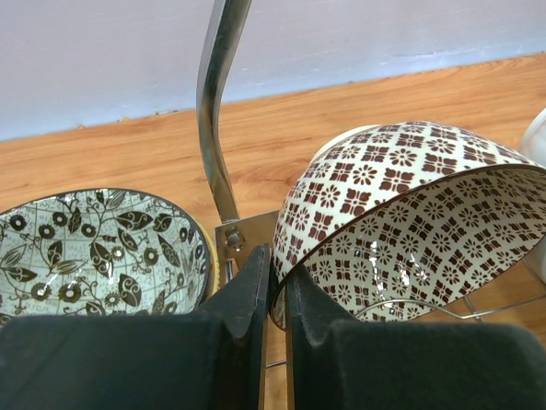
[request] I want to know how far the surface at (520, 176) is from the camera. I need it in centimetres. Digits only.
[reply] 13.3
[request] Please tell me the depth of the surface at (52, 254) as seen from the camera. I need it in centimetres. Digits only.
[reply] 19.2
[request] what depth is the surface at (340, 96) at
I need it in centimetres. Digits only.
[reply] 41.6
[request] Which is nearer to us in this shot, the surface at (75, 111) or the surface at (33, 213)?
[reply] surface at (33, 213)
